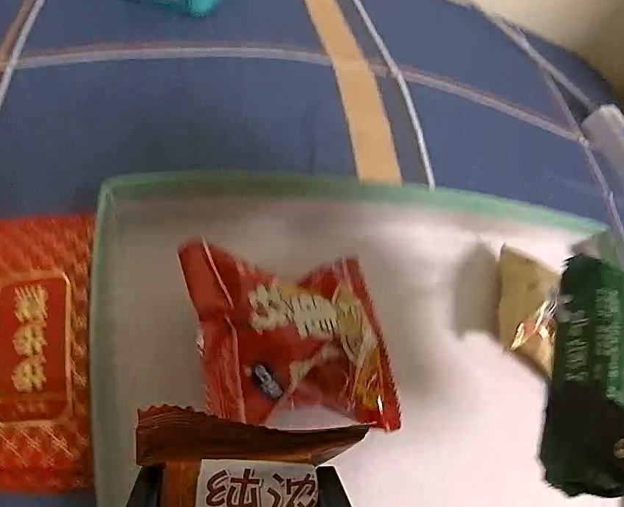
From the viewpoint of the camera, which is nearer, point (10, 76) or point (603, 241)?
point (10, 76)

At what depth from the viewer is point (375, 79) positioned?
0.911 feet

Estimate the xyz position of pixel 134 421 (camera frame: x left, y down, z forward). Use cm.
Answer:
(6.4, 6.0, 14.7)

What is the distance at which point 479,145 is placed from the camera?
28.2 centimetres

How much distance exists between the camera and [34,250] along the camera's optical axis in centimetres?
16.1

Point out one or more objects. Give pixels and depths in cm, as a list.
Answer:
- white box [494, 205]: 22.4 cm
- blue checked cloth [199, 102]: 22.8 cm
- red bag [295, 337]: 13.1 cm
- orange-red packet [29, 352]: 14.0 cm

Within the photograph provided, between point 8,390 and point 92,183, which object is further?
point 92,183

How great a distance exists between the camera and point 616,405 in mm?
102

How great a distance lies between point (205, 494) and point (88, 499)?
0.08 meters

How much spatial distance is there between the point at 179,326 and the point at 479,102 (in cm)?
26.7

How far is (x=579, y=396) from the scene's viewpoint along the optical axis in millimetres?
115

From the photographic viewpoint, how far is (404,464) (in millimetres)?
172

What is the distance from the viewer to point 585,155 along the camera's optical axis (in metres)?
0.34

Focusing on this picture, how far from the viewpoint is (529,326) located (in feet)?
0.61

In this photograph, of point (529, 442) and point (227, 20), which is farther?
point (227, 20)

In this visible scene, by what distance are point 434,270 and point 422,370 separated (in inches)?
2.03

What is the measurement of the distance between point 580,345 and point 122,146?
0.21m

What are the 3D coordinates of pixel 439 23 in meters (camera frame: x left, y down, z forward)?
(-0.117, -0.207, 0.355)
